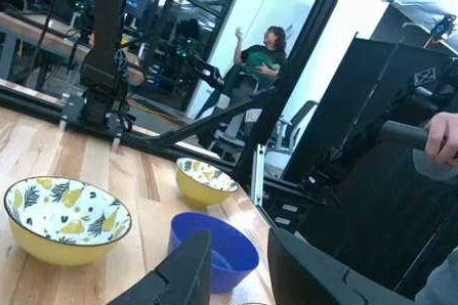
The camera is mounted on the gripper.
(1) If you counted objects on each side of the photo's vertical midline, which side's count, right or left, would leave out the patterned bowl near (70, 218)?
(1) right
(2) left
Solution: 1
(2) Is the claim 'the patterned bowl near (70, 218) is not on the left side of the photo' correct?
(1) no
(2) yes
Solution: 1
